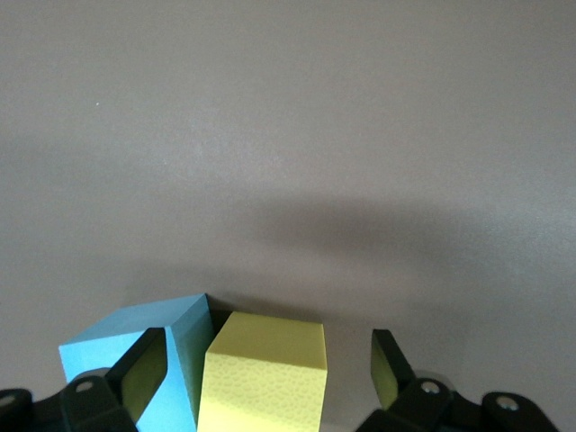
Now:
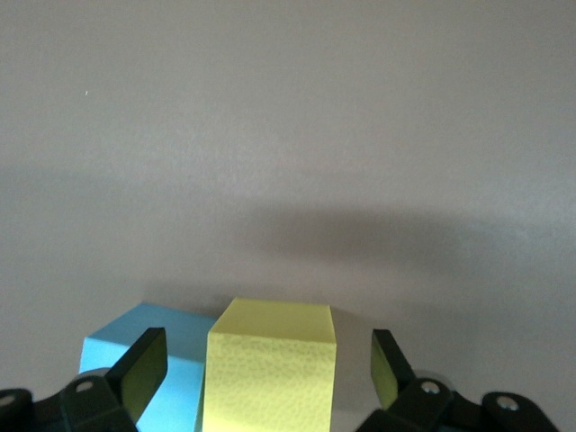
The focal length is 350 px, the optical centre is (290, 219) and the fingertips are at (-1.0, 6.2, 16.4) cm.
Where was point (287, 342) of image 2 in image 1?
[281, 366]
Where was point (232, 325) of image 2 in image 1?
[229, 346]
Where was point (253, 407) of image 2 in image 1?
[245, 423]
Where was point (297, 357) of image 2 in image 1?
[289, 381]
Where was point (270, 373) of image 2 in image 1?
[263, 394]
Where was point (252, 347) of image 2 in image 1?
[247, 369]
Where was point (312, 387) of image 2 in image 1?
[302, 409]
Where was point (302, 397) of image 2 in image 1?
[292, 417]
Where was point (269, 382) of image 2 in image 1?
[262, 402]
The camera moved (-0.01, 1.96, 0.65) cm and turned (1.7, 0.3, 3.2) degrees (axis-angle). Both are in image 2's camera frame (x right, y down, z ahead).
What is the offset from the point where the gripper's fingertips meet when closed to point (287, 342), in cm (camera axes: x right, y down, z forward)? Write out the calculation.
Same point in image 1: (281, 366)
Lens distortion: small
With the camera's turn undone = (281, 366) rotated by (-1.7, -0.3, -3.2) degrees = (288, 379)
Disparity in y = 379 − 342 = 37 px
Pixels from centre = 379 − 219 = 160 px
Depth = (focal length × move down − pixels from centre × move ahead) / disparity = (350 × 1.96 − 160 × 0.65) / 37 = (686 − 104) / 37 = 582 / 37 = 15.7 cm
Right of the camera = (x − centre x) × depth / focal length = (287 − 290) × 15.7 / 350 = -0.1 cm
Down from the camera = (y − centre y) × depth / focal length = (342 − 219) × 15.7 / 350 = 5.5 cm
Offset = (right, down, depth) − fingertips = (-0.1, 5.5, 15.7) − (-1.0, 6.2, 16.4) = (0.9, -0.7, -0.7) cm
Would closing now pinch that exact spot? yes
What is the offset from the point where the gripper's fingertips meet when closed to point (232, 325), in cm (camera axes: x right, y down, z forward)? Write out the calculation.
Same point in image 1: (229, 346)
Lens distortion: small
With the camera's turn undone = (229, 346) rotated by (-1.7, -0.3, -3.2) degrees = (234, 361)
Disparity in y = 361 − 325 = 36 px
Pixels from centre = 361 − 219 = 142 px
Depth = (focal length × move down − pixels from centre × move ahead) / disparity = (350 × 1.96 − 142 × 0.65) / 36 = (686 − 92.3) / 36 = 593.7 / 36 = 16.5 cm
Right of the camera = (x − centre x) × depth / focal length = (232 − 290) × 16.5 / 350 = -2.7 cm
Down from the camera = (y − centre y) × depth / focal length = (325 − 219) × 16.5 / 350 = 5.0 cm
Offset = (right, down, depth) − fingertips = (-2.7, 5.0, 16.5) − (-1.0, 6.2, 16.4) = (-1.7, -1.2, 0.1) cm
Would closing now pinch that exact spot? maybe
